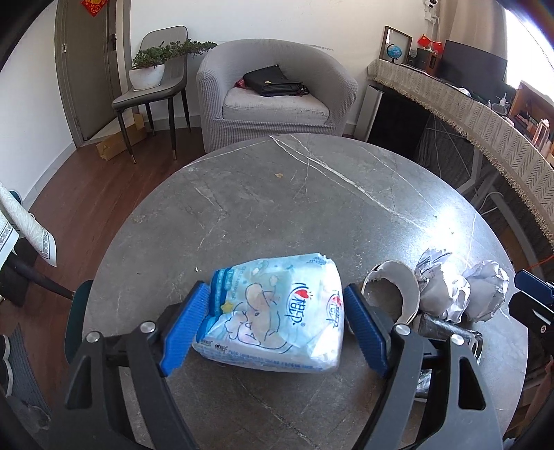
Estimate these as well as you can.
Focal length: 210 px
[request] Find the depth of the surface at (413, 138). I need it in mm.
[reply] 1233mm
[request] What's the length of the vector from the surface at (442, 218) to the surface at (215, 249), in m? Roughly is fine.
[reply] 0.25m
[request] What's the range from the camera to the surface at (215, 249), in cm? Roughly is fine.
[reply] 15cm
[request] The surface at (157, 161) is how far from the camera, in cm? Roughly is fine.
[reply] 109cm
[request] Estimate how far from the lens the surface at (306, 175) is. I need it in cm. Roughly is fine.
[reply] 21cm
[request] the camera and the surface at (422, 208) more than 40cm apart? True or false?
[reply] False
